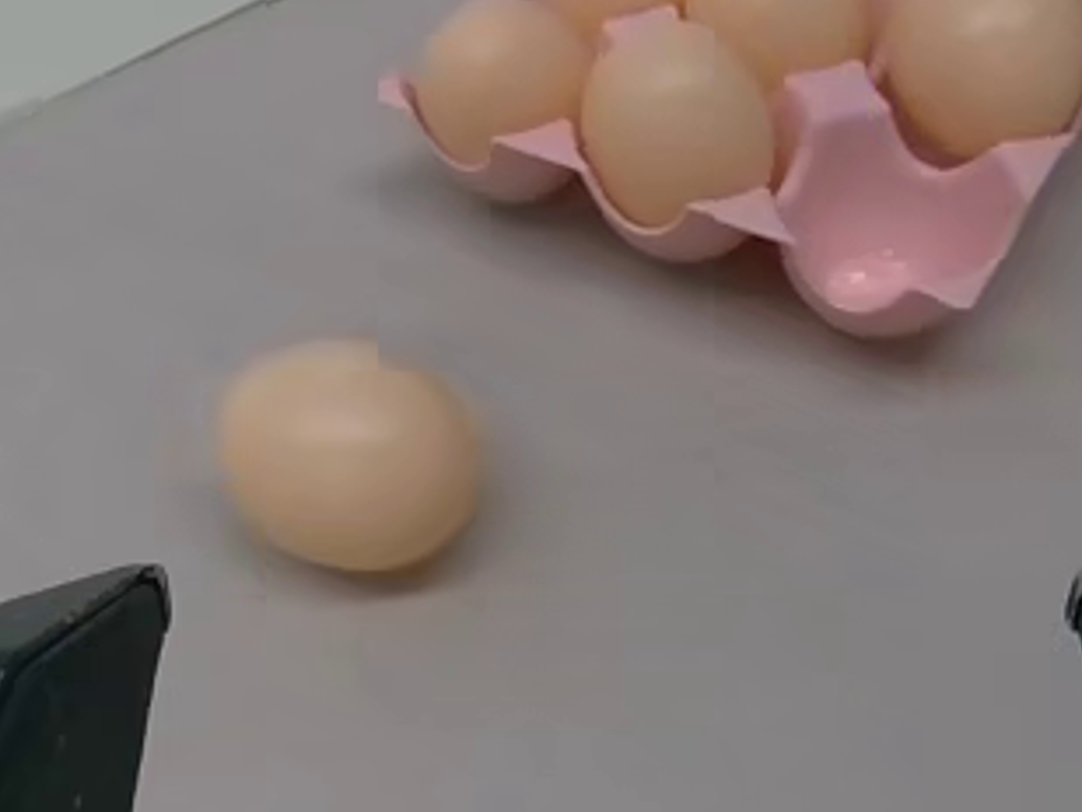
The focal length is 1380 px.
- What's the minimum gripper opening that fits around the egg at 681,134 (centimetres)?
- That'd be about 3.7 centimetres.
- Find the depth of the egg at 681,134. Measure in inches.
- The egg at 681,134 sits about 10.5 inches away.
